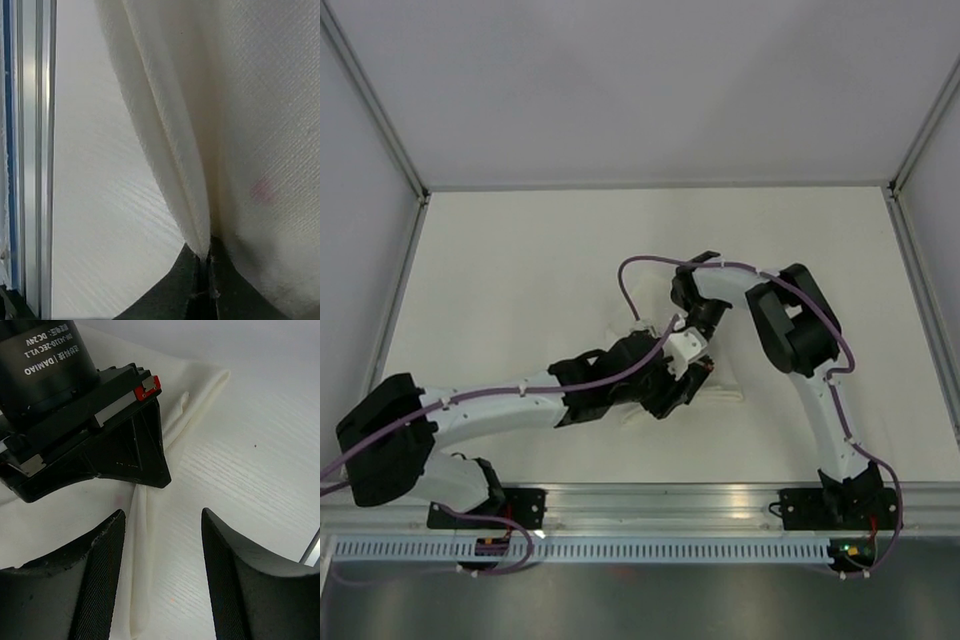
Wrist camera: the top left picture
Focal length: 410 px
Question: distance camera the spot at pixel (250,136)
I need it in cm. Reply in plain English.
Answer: Looking through the camera, the spot at pixel (250,136) is about 13.0 cm away.

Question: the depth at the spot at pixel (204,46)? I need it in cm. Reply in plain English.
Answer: The depth of the spot at pixel (204,46) is 14.5 cm.

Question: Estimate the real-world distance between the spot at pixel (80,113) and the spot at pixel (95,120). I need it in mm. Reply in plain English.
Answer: The straight-line distance between the spot at pixel (80,113) and the spot at pixel (95,120) is 17 mm.

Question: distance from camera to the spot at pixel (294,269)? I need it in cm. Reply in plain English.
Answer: The distance from the camera to the spot at pixel (294,269) is 11.9 cm.

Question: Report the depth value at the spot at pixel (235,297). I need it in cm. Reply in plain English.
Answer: Measured from the camera, the spot at pixel (235,297) is 9.1 cm away.

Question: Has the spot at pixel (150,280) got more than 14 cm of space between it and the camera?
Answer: Yes

